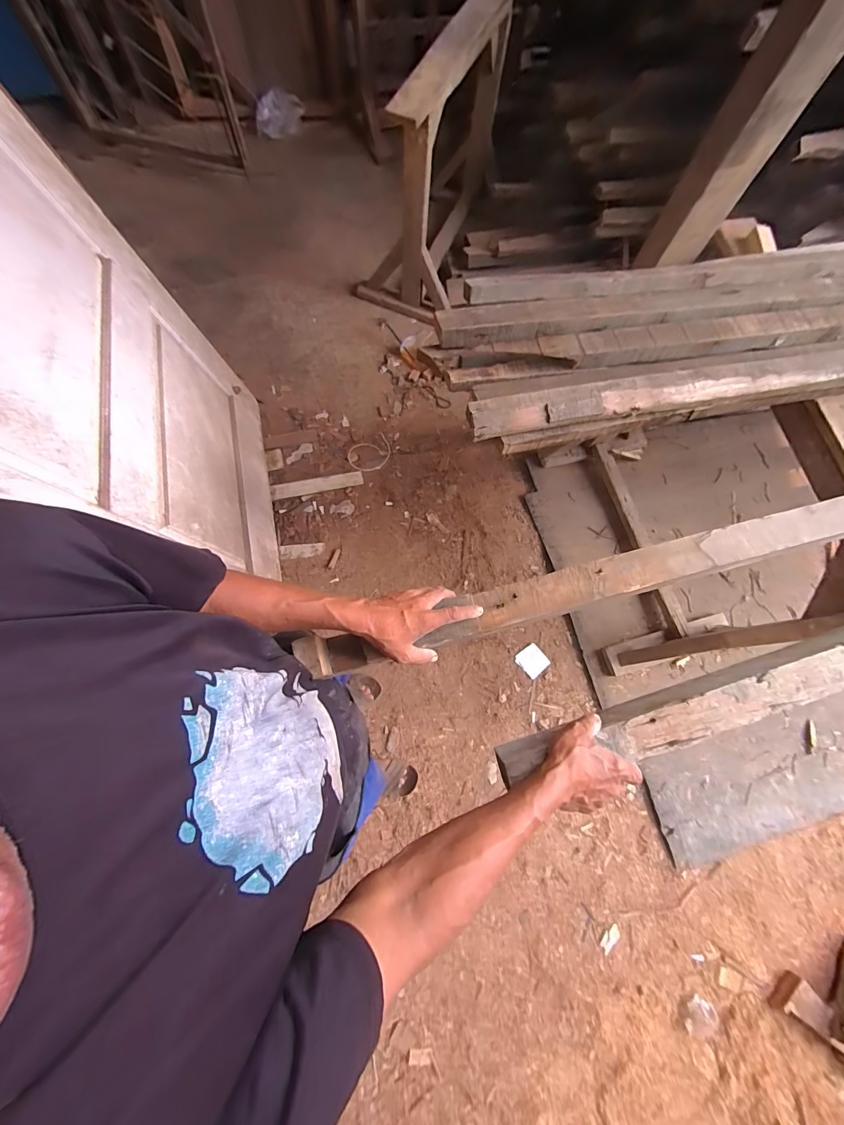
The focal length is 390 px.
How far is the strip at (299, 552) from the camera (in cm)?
150.8
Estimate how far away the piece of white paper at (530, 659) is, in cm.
140.6
